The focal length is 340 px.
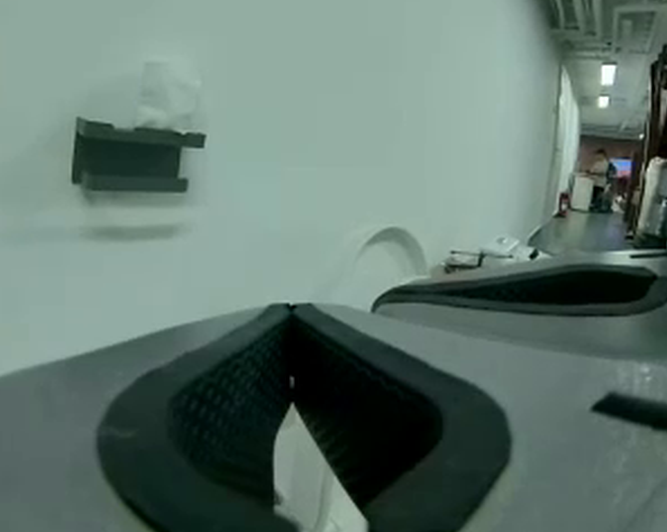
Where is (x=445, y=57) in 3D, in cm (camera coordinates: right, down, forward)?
(44.2, -72.8, 106.2)

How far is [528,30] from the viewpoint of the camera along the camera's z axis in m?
1.87

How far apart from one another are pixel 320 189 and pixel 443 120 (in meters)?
0.68

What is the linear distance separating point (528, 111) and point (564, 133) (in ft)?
8.59

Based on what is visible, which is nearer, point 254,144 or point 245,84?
point 245,84

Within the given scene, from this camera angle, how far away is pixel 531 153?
101.41 inches

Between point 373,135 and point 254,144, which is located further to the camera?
point 373,135

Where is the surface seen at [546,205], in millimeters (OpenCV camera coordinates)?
(2623, -582, 3901)

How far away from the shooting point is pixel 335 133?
2.512ft

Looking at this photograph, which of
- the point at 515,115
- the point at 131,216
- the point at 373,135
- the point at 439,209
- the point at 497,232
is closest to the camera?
the point at 131,216

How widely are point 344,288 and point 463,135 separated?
1087 millimetres

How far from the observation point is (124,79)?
15.18 inches

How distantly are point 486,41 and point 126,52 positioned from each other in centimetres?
160.1

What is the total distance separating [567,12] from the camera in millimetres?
2269

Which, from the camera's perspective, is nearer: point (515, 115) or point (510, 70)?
point (510, 70)

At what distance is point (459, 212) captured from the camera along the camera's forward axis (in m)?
1.54

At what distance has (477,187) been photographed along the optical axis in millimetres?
1656

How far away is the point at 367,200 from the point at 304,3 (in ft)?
1.82

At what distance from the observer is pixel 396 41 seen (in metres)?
0.82

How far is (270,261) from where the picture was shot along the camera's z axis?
29.99 inches

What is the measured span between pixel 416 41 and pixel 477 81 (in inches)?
23.72

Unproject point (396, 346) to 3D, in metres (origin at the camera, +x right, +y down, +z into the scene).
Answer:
(0.016, 0.021, 0.090)

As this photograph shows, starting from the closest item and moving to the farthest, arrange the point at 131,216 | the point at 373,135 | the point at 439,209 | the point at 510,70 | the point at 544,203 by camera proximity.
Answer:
the point at 131,216, the point at 373,135, the point at 439,209, the point at 510,70, the point at 544,203
